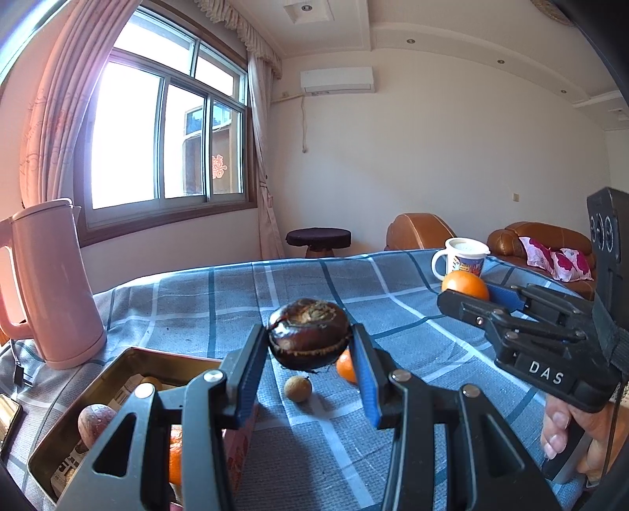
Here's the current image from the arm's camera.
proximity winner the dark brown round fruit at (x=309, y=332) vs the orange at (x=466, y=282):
The dark brown round fruit.
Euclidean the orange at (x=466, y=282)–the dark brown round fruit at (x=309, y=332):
4.7 in.
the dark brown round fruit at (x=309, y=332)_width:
1.5 in.
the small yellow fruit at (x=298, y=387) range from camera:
7.9 in.
